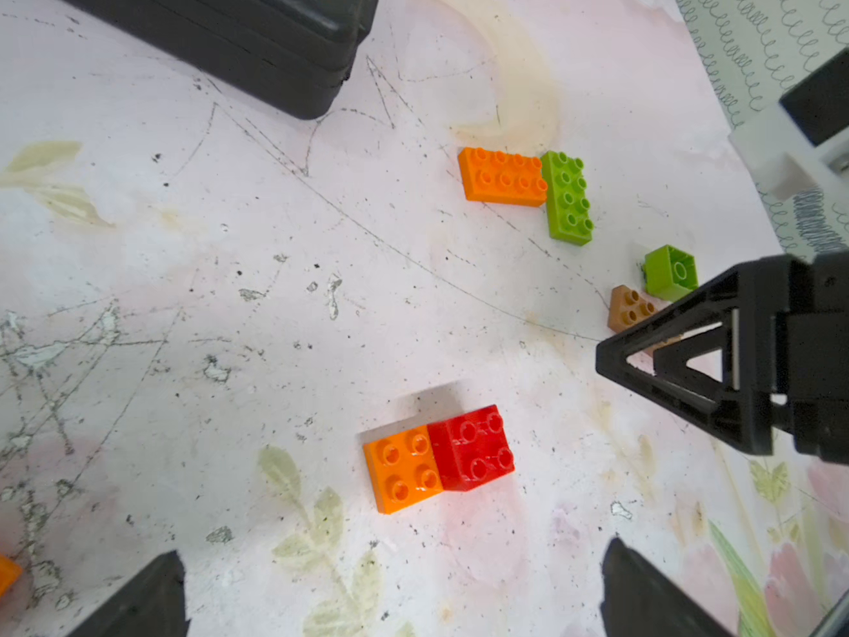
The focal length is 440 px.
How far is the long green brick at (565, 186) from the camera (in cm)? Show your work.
Actual span ≈ 6.4 cm
Endpoints: (561, 152), (573, 244)
Apparent span = √((573 − 561)² + (244 − 152)²) = 93 px
Depth = focal length × actual span ÷ apparent span = 440 × 6.4 ÷ 93 = 30.3 cm
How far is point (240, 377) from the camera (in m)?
0.20
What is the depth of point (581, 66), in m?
0.39
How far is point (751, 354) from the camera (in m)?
0.16
